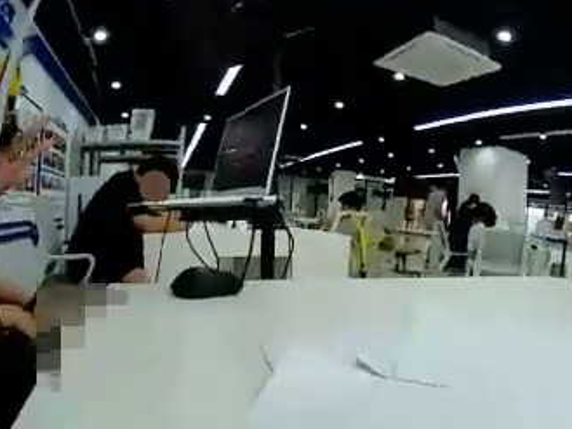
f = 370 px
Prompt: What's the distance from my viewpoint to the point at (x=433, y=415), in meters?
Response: ~0.177 meters

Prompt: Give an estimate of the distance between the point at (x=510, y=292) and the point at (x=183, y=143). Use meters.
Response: ~4.576 meters

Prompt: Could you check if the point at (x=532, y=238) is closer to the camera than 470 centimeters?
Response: yep

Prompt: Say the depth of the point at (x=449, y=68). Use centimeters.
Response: ~322.8 centimeters

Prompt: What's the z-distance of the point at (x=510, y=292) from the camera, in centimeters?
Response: ~58.4 centimeters

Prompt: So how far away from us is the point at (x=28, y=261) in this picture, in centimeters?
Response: ~255.5 centimeters

